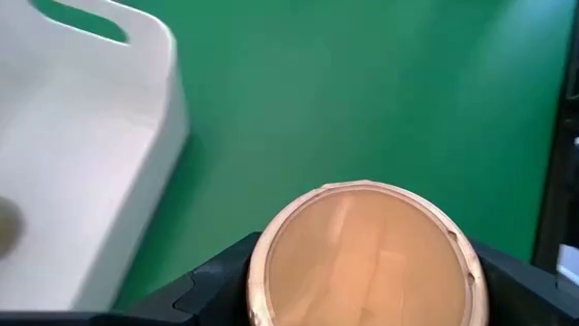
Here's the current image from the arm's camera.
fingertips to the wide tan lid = 2.4 cm.
